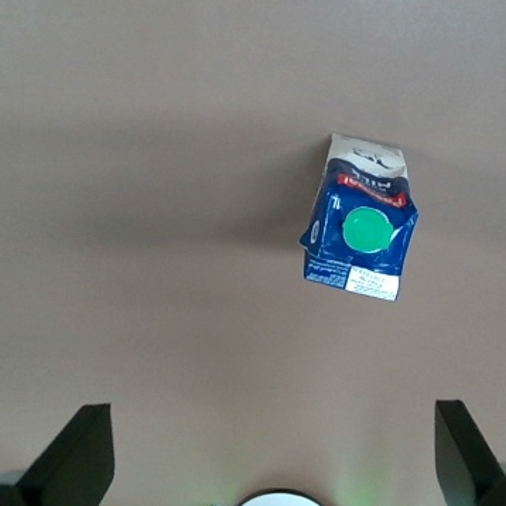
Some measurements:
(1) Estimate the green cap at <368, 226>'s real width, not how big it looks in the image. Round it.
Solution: 3 cm
